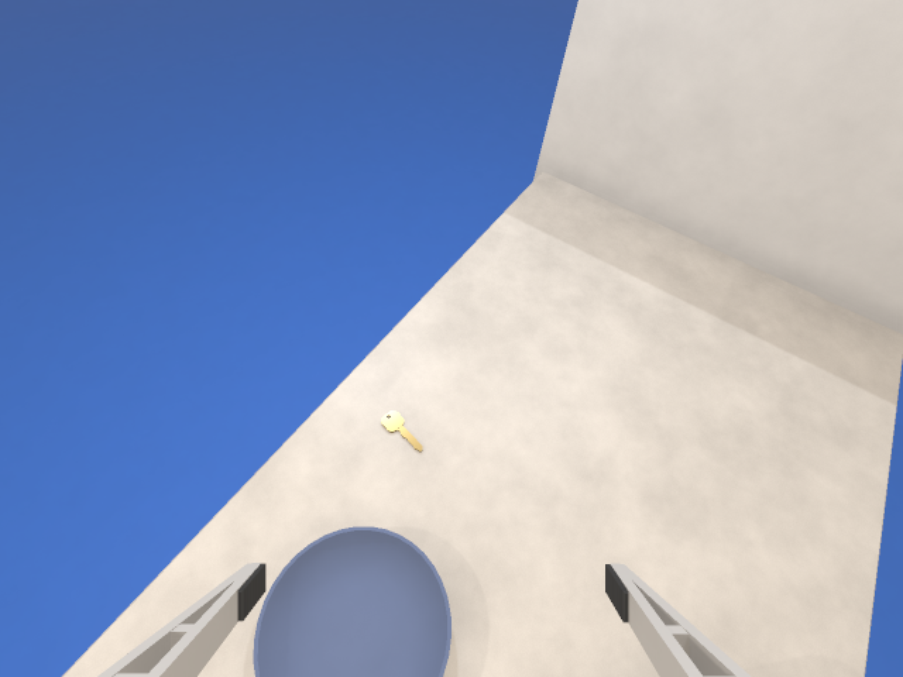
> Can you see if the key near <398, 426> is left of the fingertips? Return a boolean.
true
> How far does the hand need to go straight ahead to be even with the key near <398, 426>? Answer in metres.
0.333
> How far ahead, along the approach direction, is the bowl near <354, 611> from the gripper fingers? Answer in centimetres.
24.2
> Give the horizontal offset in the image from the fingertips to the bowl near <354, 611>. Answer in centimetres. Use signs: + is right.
-7.5
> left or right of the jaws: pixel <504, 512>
right
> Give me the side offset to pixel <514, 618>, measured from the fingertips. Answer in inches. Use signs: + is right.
2.1
